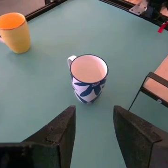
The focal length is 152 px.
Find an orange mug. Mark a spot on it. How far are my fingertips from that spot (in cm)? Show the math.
Where the fingertips would meet: pixel (95, 111), depth ~ 11.0 cm
Orange mug: pixel (13, 32), depth ~ 42.6 cm
Forward = object depth - fingertip depth = 42.6 - 11.0 = 31.6 cm
Right of the fingertips ~ -20.1 cm
Down from the fingertips ~ -17.1 cm
Distance = sqrt(forward**2 + right**2 + down**2) = sqrt(31.6**2 + (-20.1)**2 + (-17.1)**2) = 41.2 cm
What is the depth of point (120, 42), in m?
0.54
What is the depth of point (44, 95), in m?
0.41
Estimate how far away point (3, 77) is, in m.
0.45
